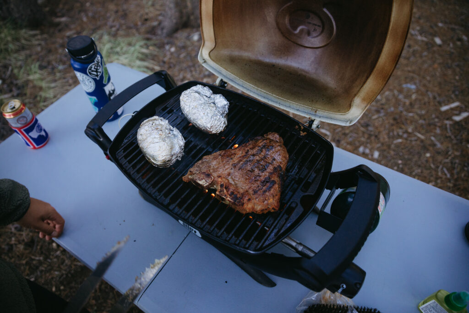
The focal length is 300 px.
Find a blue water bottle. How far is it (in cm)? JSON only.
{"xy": [92, 72], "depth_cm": 82.4}
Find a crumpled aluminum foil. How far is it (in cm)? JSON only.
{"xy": [160, 141], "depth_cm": 62.7}
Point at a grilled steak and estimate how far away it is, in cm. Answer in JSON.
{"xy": [245, 174], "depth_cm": 64.5}
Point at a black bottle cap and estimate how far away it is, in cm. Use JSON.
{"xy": [81, 48], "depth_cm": 76.0}
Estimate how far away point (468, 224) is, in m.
0.742
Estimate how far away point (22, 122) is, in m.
0.836
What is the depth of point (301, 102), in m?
0.754
